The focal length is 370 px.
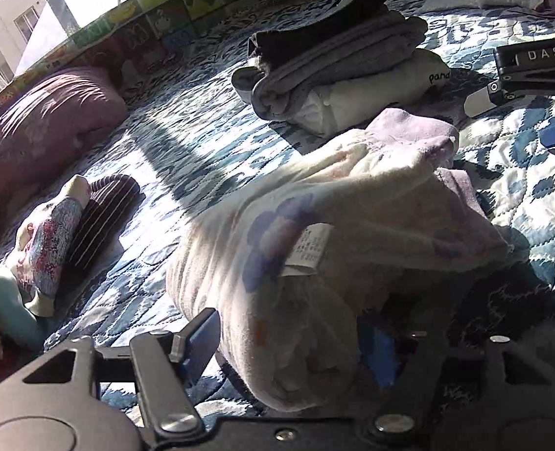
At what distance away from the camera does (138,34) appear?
139.1 cm

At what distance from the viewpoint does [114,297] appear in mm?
367

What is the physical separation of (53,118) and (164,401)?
1196 mm

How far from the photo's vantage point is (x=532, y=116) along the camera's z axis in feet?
0.99

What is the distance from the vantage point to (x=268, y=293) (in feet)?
0.50

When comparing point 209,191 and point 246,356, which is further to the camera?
point 209,191

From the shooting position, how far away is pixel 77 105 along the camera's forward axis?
39.85 inches

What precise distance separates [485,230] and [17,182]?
4.093 feet

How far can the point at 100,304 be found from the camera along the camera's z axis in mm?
372

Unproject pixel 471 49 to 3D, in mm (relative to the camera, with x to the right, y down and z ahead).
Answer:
(310, -287, 479)

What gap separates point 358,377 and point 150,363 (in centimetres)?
14.7

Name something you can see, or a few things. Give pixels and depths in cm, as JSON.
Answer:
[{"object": "purple pillow", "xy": [36, 131], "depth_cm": 94.5}, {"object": "blue patterned quilt", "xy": [554, 220], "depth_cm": 21.3}]

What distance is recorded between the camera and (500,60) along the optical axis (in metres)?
0.17

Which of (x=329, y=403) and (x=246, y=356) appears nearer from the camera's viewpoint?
(x=246, y=356)

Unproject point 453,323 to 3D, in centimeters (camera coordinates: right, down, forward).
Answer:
(10.9, 6.1, 20.3)

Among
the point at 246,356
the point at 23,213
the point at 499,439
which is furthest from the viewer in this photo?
the point at 23,213

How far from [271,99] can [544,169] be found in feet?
1.02

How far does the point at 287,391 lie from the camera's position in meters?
0.17
